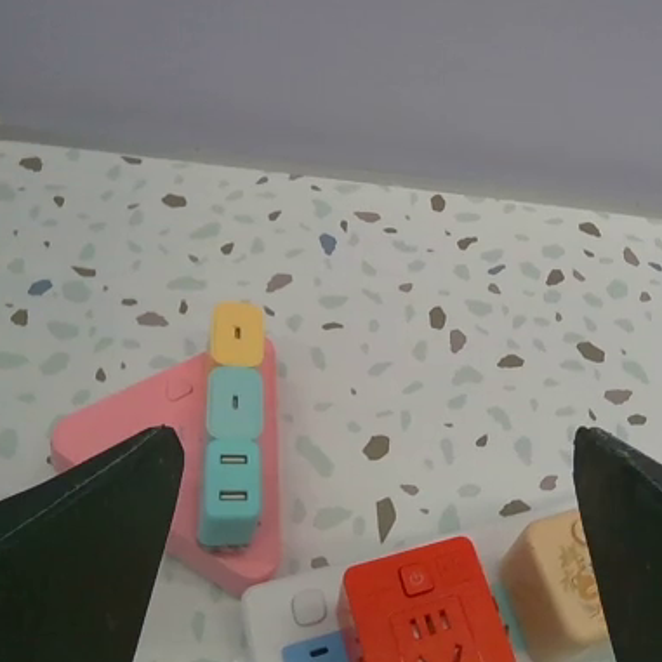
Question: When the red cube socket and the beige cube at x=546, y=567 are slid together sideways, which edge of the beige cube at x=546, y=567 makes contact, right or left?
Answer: Left.

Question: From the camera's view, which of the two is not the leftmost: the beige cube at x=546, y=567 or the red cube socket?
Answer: The beige cube.

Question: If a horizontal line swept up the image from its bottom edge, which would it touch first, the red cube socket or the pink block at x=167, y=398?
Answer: The red cube socket.

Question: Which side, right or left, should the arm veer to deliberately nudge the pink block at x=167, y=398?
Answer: Left.

